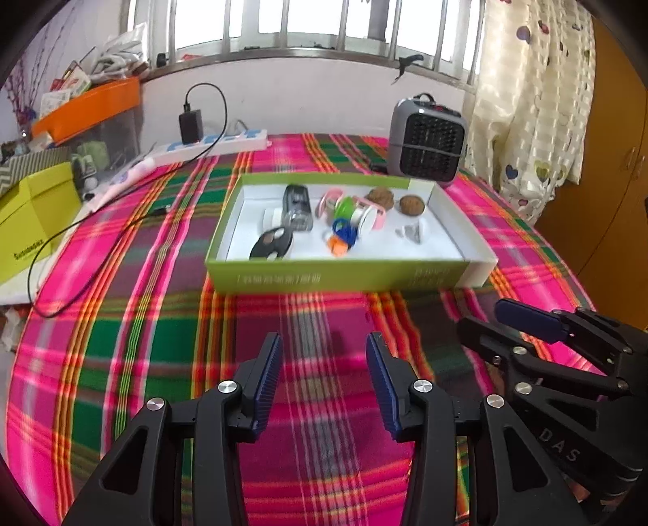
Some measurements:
Would you say the charger at (192,127) or the green-sided box at (344,277) is farther from the camera?
[1] the charger
[2] the green-sided box
Answer: 1
How far does the camera sit from the black oval tag at (271,244)?
[1] 313 millimeters
[2] 117 millimeters
[3] 191 millimeters
[4] 513 millimeters
Answer: 3
What is the depth value of the grey heater at (427,147)?
[1] 628 millimeters
[2] 293 millimeters
Answer: 2
How far is the blue-and-orange yarn toy at (342,234) from where the picture was taken?
[1] 430 millimeters
[2] 217 millimeters
[3] 305 millimeters
Answer: 2
Tell me the distance between the black oval tag at (271,244) and the grey heater at (427,147).
[1] 147 millimeters
[2] 261 millimeters
Answer: 2
